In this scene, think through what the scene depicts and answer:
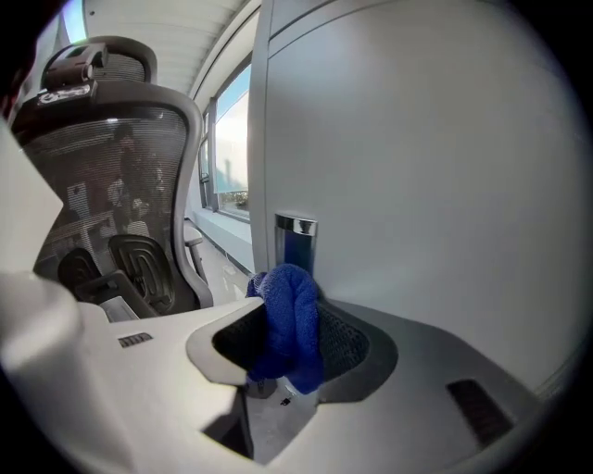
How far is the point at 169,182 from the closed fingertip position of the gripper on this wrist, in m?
0.332

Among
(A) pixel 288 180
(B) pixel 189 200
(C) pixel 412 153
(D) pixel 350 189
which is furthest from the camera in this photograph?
(B) pixel 189 200

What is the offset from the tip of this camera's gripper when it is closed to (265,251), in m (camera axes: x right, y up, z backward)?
(-0.024, 0.035, -0.032)

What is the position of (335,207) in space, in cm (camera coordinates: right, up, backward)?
(2.2, 1.5, -7.7)

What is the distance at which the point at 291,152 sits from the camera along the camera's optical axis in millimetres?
86

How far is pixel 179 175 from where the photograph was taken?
23.1 cm

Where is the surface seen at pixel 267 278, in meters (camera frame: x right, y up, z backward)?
(-0.021, -0.032, -0.096)

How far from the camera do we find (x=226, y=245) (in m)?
1.558

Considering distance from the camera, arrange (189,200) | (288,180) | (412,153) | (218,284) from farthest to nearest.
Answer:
1. (189,200)
2. (218,284)
3. (288,180)
4. (412,153)

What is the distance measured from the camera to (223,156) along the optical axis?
1.922 meters

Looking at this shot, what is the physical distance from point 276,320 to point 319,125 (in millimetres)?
123

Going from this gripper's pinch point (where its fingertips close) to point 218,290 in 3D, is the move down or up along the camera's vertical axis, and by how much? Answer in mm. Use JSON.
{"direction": "down", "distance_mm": 477}

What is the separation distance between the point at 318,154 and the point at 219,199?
2976 millimetres

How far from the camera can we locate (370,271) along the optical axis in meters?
0.072

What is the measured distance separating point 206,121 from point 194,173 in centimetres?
124.3

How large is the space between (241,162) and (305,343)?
1.924 meters

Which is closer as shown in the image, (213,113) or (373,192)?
(373,192)

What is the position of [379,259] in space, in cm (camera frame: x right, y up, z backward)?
(4.4, -1.4, -6.7)

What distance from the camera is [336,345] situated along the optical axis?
6.9cm

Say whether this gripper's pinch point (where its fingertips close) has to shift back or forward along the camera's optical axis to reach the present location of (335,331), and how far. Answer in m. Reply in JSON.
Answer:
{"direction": "back", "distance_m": 0.036}

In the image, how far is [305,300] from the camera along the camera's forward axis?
0.300 feet

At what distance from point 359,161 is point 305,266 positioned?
0.078 metres

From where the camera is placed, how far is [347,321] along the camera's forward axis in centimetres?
6.5

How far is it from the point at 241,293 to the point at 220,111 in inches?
110.25

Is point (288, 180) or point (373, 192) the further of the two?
point (288, 180)

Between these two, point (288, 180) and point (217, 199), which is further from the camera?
point (217, 199)

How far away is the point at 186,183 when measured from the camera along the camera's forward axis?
0.834 feet
